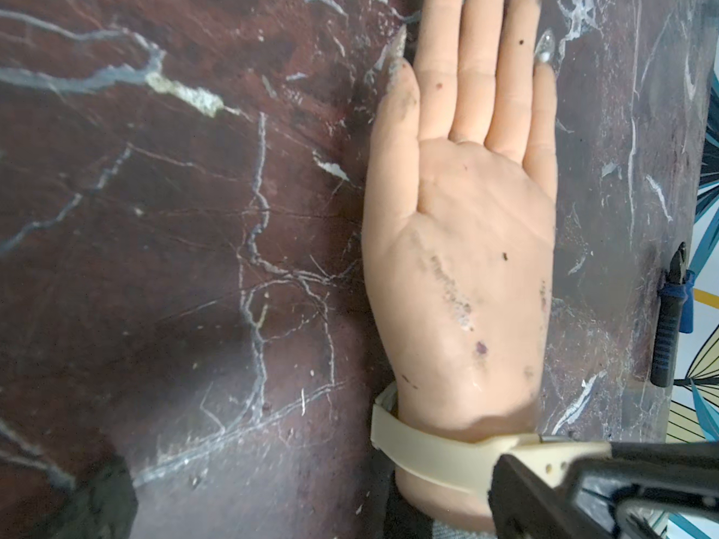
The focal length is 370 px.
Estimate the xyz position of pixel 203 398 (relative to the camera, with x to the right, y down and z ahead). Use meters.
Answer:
(-0.047, 0.036, 0.106)

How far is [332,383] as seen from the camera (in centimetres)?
14.1

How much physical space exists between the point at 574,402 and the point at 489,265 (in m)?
0.25

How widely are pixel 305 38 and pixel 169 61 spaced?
0.155 feet

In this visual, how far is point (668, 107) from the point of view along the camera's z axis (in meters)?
0.43

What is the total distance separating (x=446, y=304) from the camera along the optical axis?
0.399ft

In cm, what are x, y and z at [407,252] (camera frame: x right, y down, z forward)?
(1.4, -0.5, 11.8)

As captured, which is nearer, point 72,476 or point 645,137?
point 72,476

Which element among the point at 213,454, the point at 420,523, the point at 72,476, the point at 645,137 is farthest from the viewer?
the point at 645,137

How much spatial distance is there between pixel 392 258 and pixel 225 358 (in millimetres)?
60

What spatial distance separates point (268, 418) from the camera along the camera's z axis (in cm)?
12.2

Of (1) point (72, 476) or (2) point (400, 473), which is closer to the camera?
(1) point (72, 476)

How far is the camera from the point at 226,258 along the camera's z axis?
10.7 centimetres

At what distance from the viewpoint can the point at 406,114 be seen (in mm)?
119

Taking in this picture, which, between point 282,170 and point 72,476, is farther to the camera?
point 282,170

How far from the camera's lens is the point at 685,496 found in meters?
0.12

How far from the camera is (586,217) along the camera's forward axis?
0.30 meters

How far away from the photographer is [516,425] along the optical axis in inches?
5.37

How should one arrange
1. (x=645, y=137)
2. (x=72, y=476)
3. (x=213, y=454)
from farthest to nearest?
(x=645, y=137)
(x=213, y=454)
(x=72, y=476)

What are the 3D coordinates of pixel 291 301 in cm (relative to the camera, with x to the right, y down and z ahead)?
(-2.4, 1.0, 12.5)

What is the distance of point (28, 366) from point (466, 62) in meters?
0.17

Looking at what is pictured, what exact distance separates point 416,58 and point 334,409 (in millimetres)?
128

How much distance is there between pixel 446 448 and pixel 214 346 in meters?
0.08
